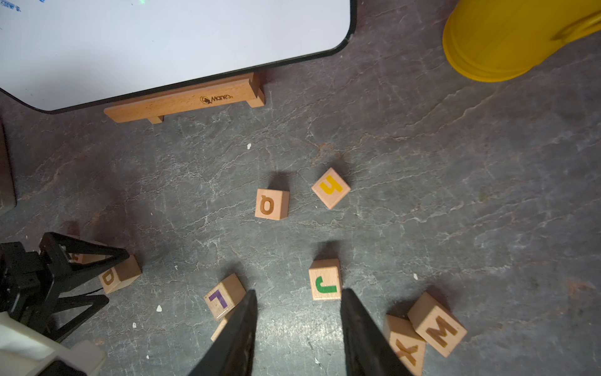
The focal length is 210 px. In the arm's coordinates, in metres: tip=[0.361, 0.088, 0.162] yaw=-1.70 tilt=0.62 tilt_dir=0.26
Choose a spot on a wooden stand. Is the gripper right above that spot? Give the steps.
Wooden stand: at (241, 88)
Spot straight below the gripper: (332, 246)
Offset right in the picture ≈ -0.084 m
Offset up in the picture ≈ 0.151 m
Picture right, in the arm's axes = (cos(yaw), sin(yaw)) = (cos(-1.70), sin(-1.70)) = (-0.129, -0.992)
Picture up, in the arm's axes = (-sin(yaw), cos(yaw)) = (0.992, -0.129)
Move = offset right · picture right + offset up · picture up = -0.084 · (-0.129, -0.992) + 0.151 · (0.992, -0.129) = (0.161, 0.064) m
Goal = tip + move = (0.361, 0.088) + (0.161, 0.064) = (0.522, 0.152) m
Distance to move = √(0.161² + 0.064²) = 0.173 m
Lined up (within 0.02 m)? 0.173 ≥ 0.02, so no
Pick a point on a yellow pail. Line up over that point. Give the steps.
Yellow pail: at (501, 35)
Spot straight below the gripper: (332, 246)
Offset right in the picture ≈ 0.138 m
Offset up in the picture ≈ 0.166 m
Picture right, in the arm's axes = (cos(yaw), sin(yaw)) = (cos(-1.70), sin(-1.70)) = (-0.129, -0.992)
Picture up, in the arm's axes = (-sin(yaw), cos(yaw)) = (0.992, -0.129)
Move = offset right · picture right + offset up · picture up = 0.138 · (-0.129, -0.992) + 0.166 · (0.992, -0.129) = (0.147, -0.158) m
Goal = tip + move = (0.361, 0.088) + (0.147, -0.158) = (0.508, -0.070) m
Distance to move = √(0.147² + (-0.158)²) = 0.216 m
Lined up to begin with (within 0.02 m)? 0.216 ≥ 0.02, so no
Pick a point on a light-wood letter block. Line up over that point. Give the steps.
Light-wood letter block: at (437, 325)
Spot straight below the gripper: (332, 246)
Offset right in the picture ≈ 0.094 m
Offset up in the picture ≈ -0.055 m
Picture right, in the arm's axes = (cos(yaw), sin(yaw)) = (cos(-1.70), sin(-1.70)) = (-0.129, -0.992)
Picture up, in the arm's axes = (-sin(yaw), cos(yaw)) = (0.992, -0.129)
Move = offset right · picture right + offset up · picture up = 0.094 · (-0.129, -0.992) + (-0.055) · (0.992, -0.129) = (-0.067, -0.086) m
Goal = tip + move = (0.361, 0.088) + (-0.067, -0.086) = (0.294, 0.002) m
Distance to move = √((-0.067)² + (-0.086)²) = 0.109 m
Lined up to begin with (within 0.02 m)? 0.109 ≥ 0.02, so no
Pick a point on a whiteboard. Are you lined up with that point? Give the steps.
Whiteboard: at (86, 51)
Spot straight below the gripper: (332, 246)
Offset right in the picture ≈ -0.232 m
Offset up in the picture ≈ 0.183 m
Picture right, in the arm's axes = (cos(yaw), sin(yaw)) = (cos(-1.70), sin(-1.70)) = (-0.129, -0.992)
Picture up, in the arm's axes = (-sin(yaw), cos(yaw)) = (0.992, -0.129)
Move = offset right · picture right + offset up · picture up = -0.232 · (-0.129, -0.992) + 0.183 · (0.992, -0.129) = (0.211, 0.207) m
Goal = tip + move = (0.361, 0.088) + (0.211, 0.207) = (0.572, 0.295) m
Distance to move = √(0.211² + 0.207²) = 0.296 m
Lined up (within 0.02 m)? 0.296 ≥ 0.02, so no
